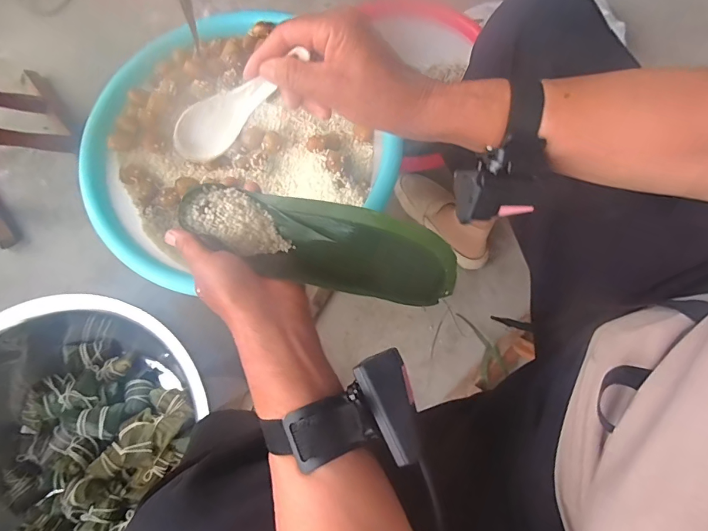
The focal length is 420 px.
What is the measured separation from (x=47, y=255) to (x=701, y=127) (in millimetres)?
1054

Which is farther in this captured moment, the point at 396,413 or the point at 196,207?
the point at 196,207

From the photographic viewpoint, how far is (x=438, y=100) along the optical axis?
0.923 ft

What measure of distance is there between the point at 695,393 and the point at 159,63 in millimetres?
629

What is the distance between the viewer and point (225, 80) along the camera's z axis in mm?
510

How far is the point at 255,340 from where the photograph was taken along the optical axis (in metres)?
0.280

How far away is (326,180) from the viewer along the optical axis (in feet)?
1.688

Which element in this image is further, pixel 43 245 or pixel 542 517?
pixel 43 245

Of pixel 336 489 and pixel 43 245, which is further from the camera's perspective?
pixel 43 245

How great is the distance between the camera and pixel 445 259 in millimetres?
338

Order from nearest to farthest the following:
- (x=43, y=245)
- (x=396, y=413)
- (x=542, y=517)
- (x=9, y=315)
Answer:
(x=396, y=413)
(x=542, y=517)
(x=9, y=315)
(x=43, y=245)

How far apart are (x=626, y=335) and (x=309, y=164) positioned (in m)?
0.382

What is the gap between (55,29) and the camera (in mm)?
1079

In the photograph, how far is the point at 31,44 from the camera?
106.7 centimetres

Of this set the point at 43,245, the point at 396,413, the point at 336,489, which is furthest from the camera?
the point at 43,245

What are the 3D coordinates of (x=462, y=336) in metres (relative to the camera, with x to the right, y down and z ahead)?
(0.199, 0.132, 0.771)

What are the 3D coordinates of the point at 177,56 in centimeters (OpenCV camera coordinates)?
(-23.0, -27.2, 54.3)

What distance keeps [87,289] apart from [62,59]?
2.038 feet

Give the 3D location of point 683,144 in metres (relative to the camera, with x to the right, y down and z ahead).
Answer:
(0.209, -0.077, 0.266)

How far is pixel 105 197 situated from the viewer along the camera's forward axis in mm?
479

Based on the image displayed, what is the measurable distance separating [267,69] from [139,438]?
0.615m

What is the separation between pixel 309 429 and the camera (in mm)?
245

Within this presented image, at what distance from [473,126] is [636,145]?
0.104m
